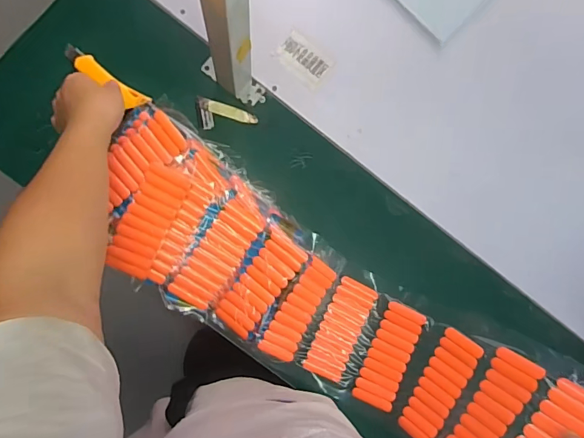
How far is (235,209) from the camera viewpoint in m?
0.600

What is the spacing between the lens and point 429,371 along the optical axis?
0.554 metres

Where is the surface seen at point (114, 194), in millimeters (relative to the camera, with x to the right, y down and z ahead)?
(-247, -32, 592)

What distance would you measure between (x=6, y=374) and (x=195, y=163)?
39.7cm

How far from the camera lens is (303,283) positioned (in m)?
0.590

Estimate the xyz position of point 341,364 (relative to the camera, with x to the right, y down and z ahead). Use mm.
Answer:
(78, 227, 618)

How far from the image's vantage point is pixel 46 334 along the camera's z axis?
0.261 m

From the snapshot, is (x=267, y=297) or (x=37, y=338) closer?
(x=37, y=338)

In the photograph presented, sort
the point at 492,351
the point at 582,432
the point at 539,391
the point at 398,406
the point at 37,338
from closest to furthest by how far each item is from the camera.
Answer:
the point at 37,338
the point at 582,432
the point at 539,391
the point at 492,351
the point at 398,406

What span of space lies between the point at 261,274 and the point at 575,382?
1.314 ft

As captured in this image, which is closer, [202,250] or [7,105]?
[202,250]

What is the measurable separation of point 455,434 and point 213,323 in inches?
14.18

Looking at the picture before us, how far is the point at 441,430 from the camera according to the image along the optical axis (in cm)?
49.7

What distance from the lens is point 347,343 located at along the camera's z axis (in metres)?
0.627

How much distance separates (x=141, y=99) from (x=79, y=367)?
19.35 inches

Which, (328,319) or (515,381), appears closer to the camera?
(515,381)

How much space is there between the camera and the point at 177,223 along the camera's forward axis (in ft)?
1.896

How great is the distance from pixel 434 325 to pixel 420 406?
113 mm

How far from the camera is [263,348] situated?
1.874ft

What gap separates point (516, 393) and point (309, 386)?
274 millimetres

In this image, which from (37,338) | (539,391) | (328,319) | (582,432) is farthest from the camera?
(328,319)

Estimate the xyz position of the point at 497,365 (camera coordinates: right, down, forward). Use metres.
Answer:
(0.250, 0.178, 0.476)

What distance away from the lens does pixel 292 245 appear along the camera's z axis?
589mm
